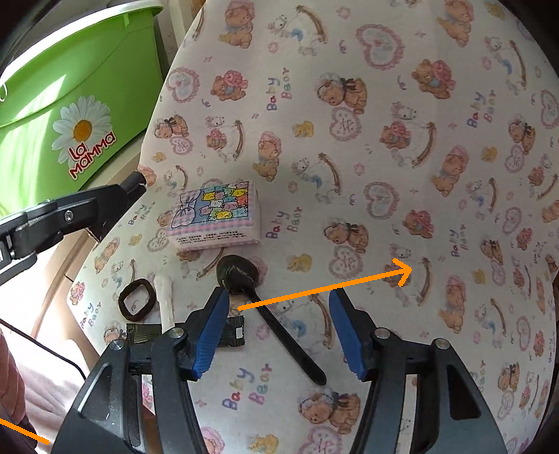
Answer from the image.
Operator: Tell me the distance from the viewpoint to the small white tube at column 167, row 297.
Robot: 14.4 centimeters
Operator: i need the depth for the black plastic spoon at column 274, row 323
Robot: 13.2 centimeters
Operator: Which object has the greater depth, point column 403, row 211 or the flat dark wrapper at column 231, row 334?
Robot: point column 403, row 211
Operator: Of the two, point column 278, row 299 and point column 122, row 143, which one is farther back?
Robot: point column 122, row 143
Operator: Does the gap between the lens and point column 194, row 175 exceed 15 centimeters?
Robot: yes
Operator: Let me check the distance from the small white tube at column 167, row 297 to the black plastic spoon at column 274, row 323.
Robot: 8.4 centimeters
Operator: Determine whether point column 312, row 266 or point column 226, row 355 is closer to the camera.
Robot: point column 226, row 355
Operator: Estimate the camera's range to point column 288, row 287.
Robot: 14.9 centimeters
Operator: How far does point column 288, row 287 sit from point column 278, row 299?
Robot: 1.1 centimeters
